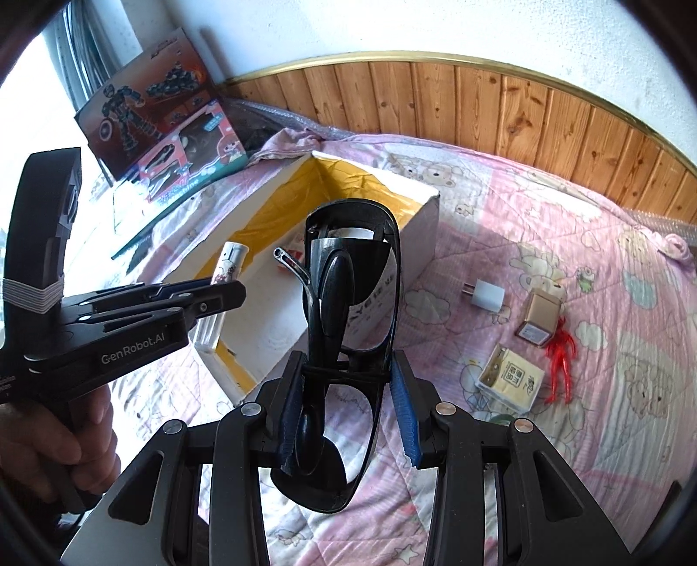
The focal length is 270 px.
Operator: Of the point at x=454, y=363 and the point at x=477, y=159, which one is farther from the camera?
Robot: the point at x=477, y=159
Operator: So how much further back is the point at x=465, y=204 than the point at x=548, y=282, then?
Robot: 10.8 centimetres
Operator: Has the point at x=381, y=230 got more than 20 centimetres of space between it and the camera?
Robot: no
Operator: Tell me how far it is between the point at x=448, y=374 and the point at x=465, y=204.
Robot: 29.4 centimetres
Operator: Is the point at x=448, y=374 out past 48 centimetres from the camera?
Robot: no
